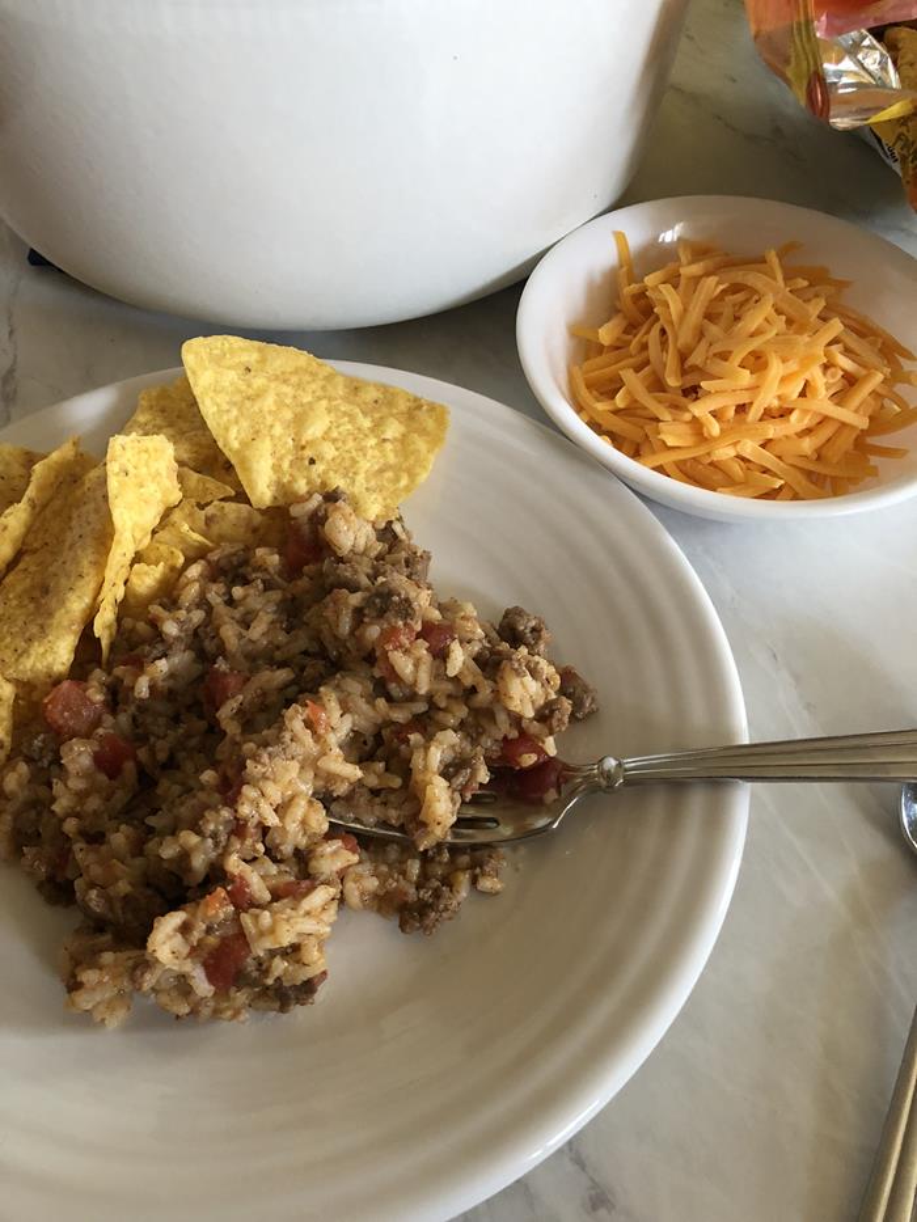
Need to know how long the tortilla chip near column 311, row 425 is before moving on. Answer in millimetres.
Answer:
63
